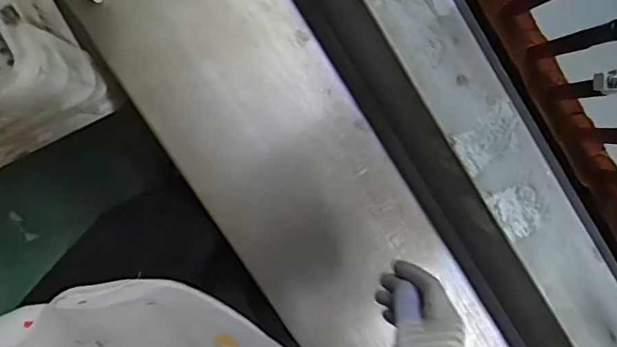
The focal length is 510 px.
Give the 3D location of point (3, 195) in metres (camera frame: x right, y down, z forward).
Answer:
(-0.685, 0.045, 1.260)

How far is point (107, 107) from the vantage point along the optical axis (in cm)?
89.7

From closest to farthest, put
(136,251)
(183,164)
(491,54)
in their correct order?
(491,54)
(136,251)
(183,164)

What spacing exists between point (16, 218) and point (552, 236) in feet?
3.895

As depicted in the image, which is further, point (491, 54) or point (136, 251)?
point (136, 251)

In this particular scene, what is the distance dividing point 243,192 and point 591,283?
1.465 ft

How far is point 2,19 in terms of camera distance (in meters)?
0.532

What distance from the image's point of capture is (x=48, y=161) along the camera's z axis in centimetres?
128.0

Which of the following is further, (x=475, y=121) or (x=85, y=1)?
(x=85, y=1)

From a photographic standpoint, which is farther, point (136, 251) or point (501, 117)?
point (136, 251)

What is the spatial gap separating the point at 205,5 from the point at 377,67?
233 mm

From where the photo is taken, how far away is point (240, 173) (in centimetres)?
69.6

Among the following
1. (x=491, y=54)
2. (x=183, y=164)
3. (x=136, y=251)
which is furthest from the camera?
(x=183, y=164)

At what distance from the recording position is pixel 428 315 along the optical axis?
0.506 meters

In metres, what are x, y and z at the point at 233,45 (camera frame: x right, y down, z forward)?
(-0.096, -0.167, 0.663)

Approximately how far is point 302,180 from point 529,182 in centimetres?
30.5

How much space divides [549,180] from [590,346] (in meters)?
0.192

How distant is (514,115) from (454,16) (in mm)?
131

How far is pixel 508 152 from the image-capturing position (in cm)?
53.8

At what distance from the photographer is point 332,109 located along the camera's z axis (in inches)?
27.31

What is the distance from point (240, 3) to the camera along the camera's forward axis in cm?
66.4

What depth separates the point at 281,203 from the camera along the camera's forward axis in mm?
710

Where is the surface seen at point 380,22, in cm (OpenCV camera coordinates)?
(7.6, -16.1, 52.1)
